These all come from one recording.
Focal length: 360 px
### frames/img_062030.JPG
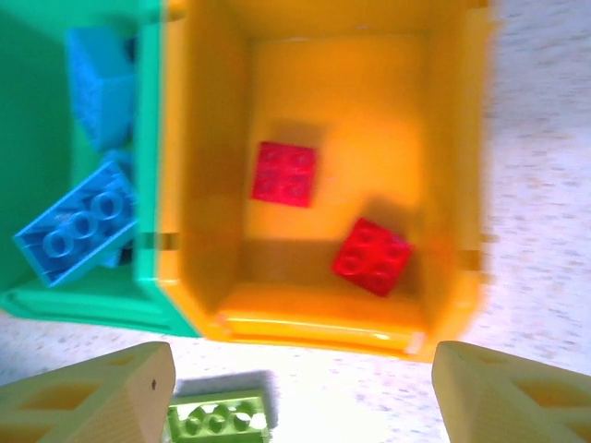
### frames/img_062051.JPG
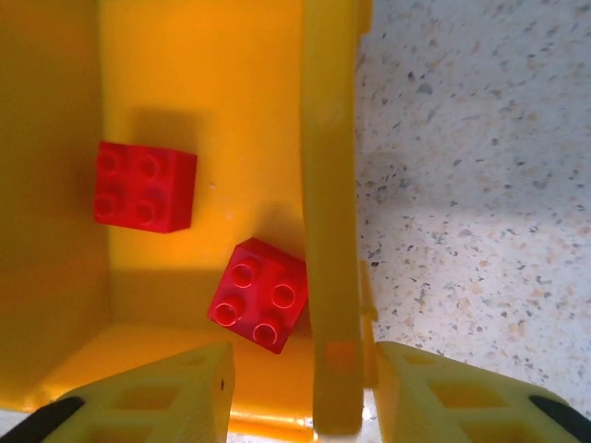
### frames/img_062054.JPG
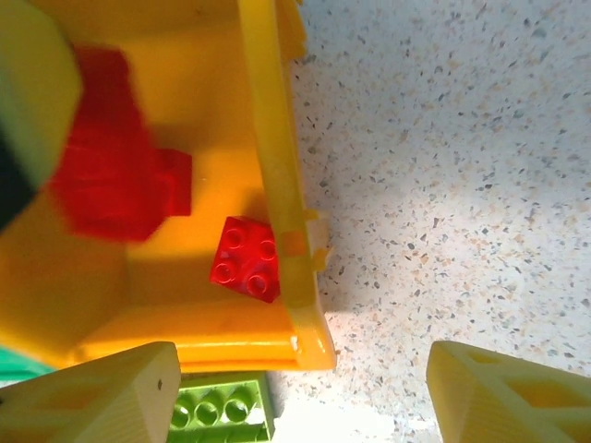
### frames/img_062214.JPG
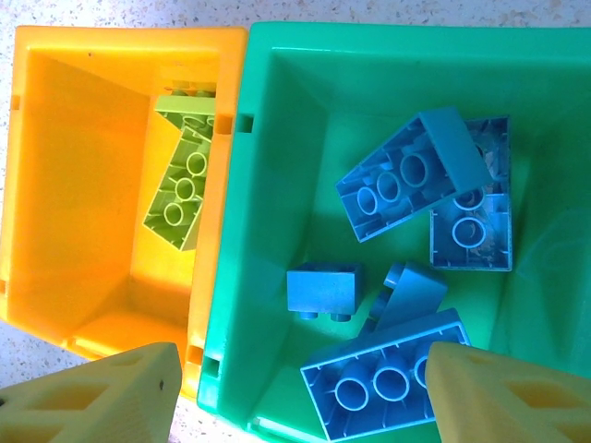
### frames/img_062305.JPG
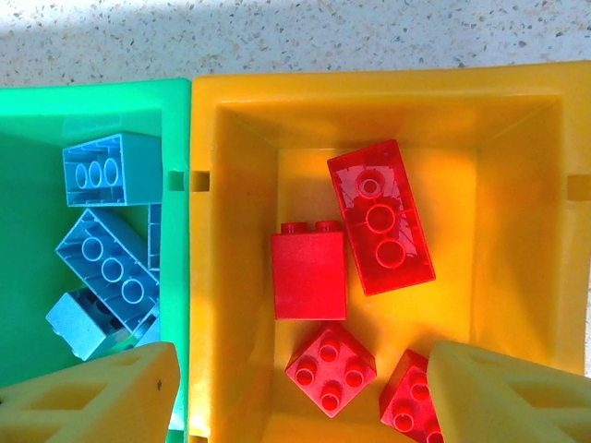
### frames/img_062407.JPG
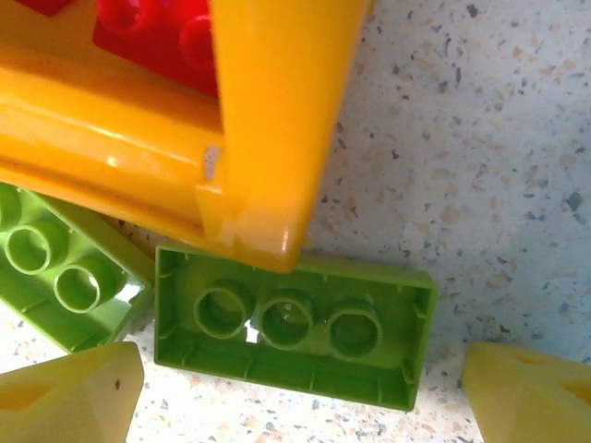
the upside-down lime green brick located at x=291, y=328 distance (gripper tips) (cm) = 1
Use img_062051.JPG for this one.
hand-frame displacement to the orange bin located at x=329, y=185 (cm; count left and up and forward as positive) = [0, 5, -1]
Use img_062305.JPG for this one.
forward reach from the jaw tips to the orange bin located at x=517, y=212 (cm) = 5
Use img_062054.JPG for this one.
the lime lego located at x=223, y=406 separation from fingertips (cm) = 11
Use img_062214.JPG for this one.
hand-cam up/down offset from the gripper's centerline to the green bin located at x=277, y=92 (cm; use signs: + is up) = 6
